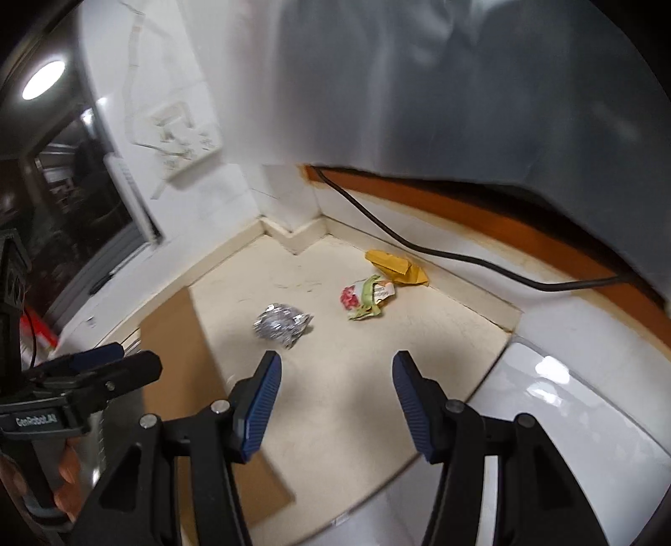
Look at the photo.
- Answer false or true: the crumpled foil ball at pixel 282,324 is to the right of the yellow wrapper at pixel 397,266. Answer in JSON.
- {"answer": "false"}
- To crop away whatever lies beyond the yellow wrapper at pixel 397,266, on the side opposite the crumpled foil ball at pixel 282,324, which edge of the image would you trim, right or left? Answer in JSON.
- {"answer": "right"}
